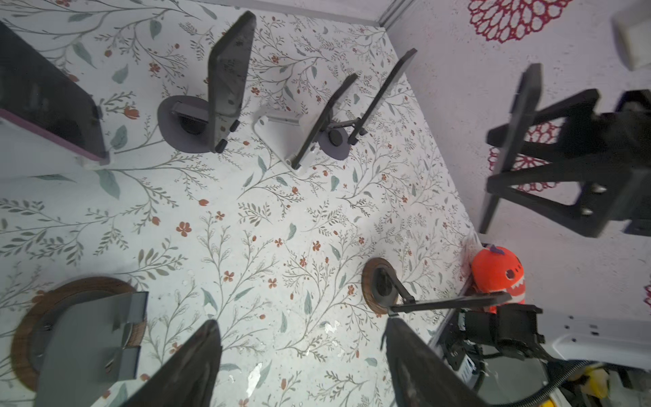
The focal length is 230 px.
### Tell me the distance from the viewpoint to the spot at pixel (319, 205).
402 millimetres

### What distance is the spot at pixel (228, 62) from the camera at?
195 millimetres

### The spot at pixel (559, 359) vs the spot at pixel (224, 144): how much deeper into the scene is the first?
67 millimetres

